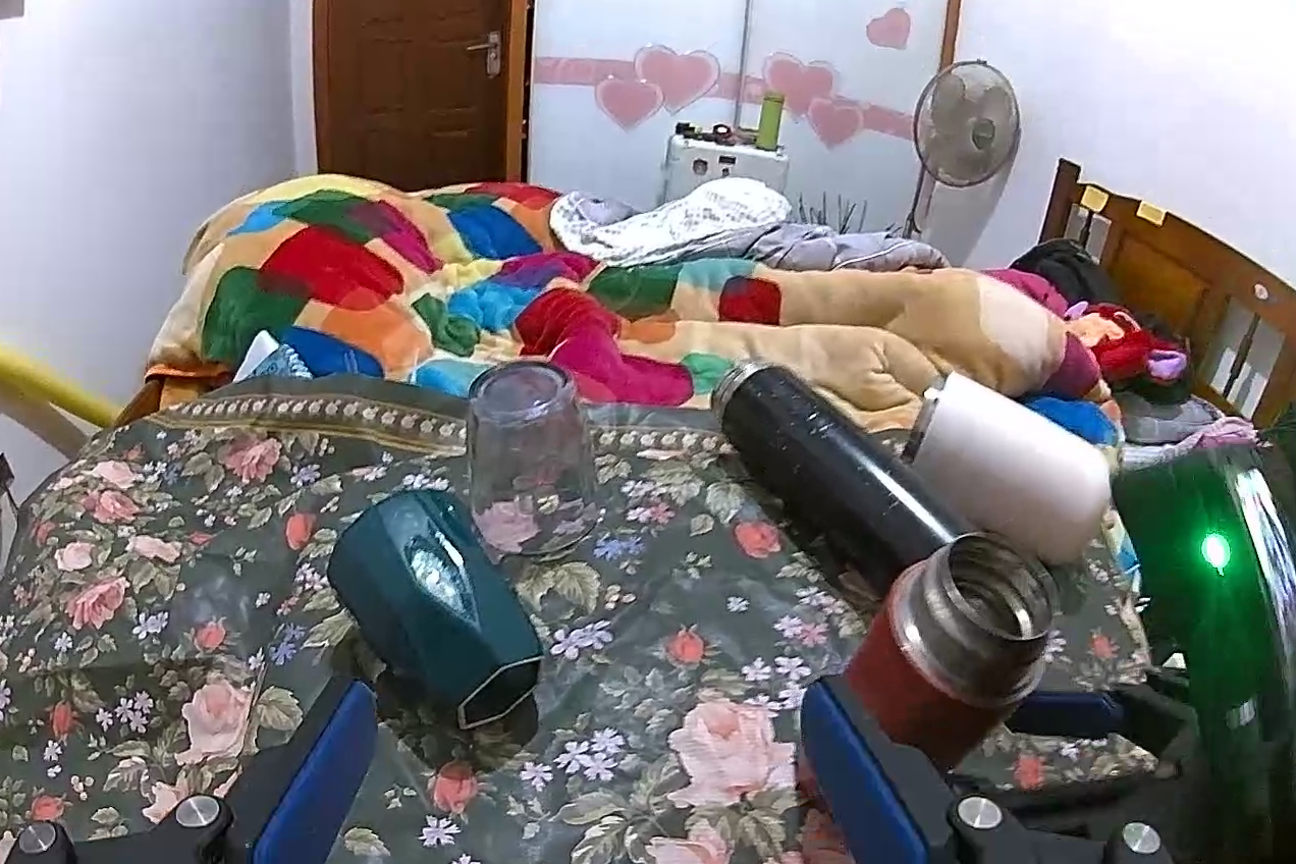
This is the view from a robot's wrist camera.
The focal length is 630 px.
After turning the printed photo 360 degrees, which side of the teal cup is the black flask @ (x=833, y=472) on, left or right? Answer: right
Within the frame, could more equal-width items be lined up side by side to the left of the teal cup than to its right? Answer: no
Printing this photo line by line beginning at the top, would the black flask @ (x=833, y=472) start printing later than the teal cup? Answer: no
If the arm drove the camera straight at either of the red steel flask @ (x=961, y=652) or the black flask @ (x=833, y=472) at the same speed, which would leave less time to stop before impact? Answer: the red steel flask
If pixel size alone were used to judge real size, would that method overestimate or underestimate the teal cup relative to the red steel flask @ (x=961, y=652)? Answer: underestimate
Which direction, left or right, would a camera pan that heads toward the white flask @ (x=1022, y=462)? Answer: right
